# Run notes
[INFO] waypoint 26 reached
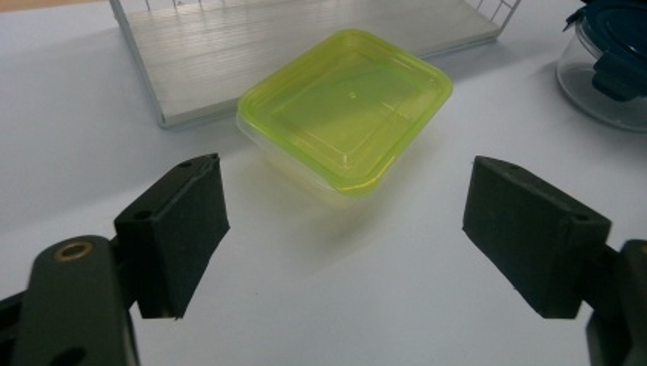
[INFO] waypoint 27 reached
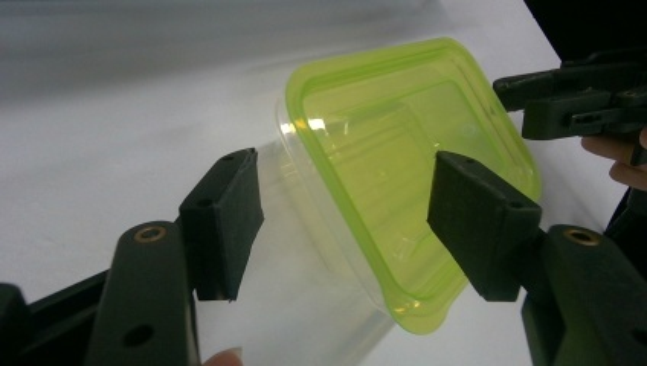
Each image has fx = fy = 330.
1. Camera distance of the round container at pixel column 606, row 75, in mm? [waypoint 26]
306 mm
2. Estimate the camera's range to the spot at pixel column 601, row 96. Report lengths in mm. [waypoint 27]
182 mm
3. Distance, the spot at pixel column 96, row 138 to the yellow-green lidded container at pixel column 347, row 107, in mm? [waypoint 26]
192 mm
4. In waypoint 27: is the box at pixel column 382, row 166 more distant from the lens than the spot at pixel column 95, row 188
yes
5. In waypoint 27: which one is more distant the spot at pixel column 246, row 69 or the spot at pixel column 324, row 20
the spot at pixel column 324, row 20
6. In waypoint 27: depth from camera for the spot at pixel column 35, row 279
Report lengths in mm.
106 mm
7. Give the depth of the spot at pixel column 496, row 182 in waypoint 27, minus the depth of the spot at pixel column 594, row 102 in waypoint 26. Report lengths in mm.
-259 mm
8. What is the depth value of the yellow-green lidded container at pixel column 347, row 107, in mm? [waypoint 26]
241 mm
